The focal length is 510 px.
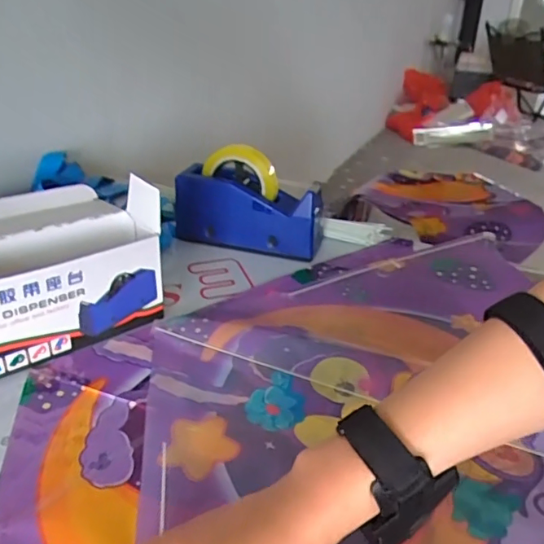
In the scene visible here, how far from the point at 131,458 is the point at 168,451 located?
2.9 cm

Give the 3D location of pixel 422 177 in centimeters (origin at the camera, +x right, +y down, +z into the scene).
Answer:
(34.0, -21.5, 115.9)

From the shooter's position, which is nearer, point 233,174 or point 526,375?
point 526,375

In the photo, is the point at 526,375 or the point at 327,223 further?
the point at 327,223

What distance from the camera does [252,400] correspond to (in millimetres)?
466

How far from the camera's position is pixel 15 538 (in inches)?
13.65

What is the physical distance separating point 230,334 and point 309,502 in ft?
0.907

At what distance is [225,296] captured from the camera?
2.046ft

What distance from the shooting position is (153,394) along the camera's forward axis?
46.8cm

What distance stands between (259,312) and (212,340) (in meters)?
0.076

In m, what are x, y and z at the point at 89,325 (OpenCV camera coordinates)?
(-0.185, 0.054, 0.520)

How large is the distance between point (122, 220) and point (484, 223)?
659mm

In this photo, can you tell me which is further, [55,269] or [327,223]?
[327,223]

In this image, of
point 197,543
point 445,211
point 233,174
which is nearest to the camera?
point 197,543

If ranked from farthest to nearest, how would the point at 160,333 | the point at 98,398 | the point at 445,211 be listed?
the point at 445,211 → the point at 160,333 → the point at 98,398

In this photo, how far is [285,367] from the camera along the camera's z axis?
1.665 feet

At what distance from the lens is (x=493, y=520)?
36.9cm

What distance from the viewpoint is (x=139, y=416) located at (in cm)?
44.5

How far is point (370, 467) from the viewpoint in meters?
0.283

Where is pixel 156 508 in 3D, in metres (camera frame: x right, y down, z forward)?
(-0.083, 0.171, 0.371)

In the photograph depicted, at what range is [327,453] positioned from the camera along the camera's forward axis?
0.304 meters

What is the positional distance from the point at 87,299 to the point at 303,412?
0.771ft

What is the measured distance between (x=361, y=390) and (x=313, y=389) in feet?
0.147
